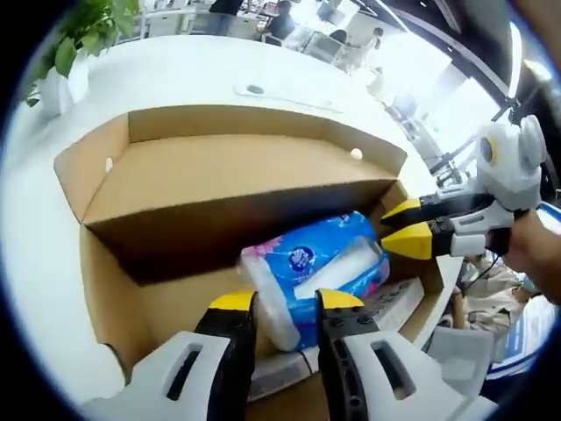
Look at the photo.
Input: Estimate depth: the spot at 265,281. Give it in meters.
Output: 0.127
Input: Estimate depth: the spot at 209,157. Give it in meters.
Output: 0.139
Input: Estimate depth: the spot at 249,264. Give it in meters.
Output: 0.133
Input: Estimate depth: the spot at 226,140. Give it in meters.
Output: 0.189
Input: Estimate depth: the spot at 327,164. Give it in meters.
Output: 0.176
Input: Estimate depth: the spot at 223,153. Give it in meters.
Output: 0.153
